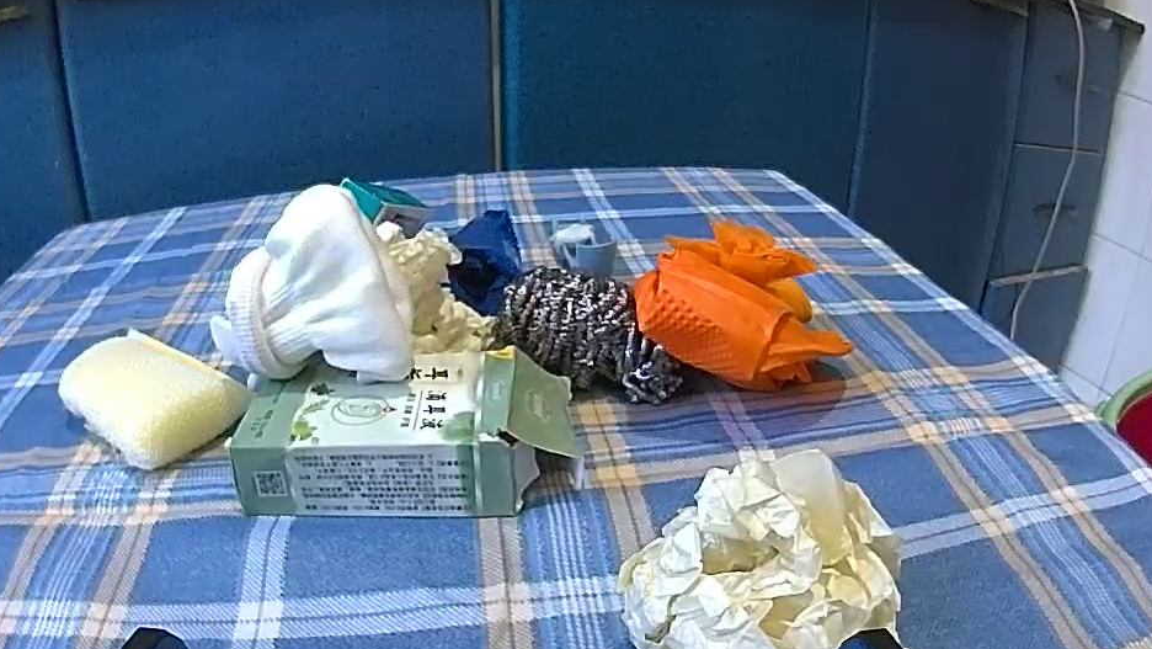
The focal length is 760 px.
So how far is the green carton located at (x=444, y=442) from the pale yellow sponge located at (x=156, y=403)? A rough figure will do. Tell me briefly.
Close to 11 cm.

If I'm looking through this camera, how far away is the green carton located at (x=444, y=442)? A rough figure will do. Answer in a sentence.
The green carton located at (x=444, y=442) sits about 21 cm away.

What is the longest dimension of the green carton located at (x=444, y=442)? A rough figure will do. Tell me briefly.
Maybe 10 cm.

